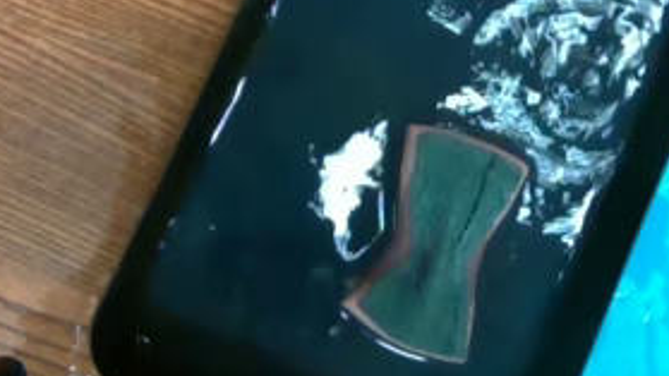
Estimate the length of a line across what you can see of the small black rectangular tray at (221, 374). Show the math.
Physical size ≈ 19.4 cm
Opposite edges: (218, 63), (634, 236)
Apparent size = √((634 - 218)² + (236 - 63)²) = 451 px
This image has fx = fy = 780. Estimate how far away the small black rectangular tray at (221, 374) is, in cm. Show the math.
Depth = focal length · physical size / apparent size = 780 · 19.4 / 451 = 33.6 cm
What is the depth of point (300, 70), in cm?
34.1
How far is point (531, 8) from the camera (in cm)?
35.6
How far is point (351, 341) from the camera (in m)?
0.341
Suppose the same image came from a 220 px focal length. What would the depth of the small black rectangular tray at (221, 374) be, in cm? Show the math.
Depth = focal length · physical size / apparent size = 220 · 19.4 / 451 = 9.5 cm
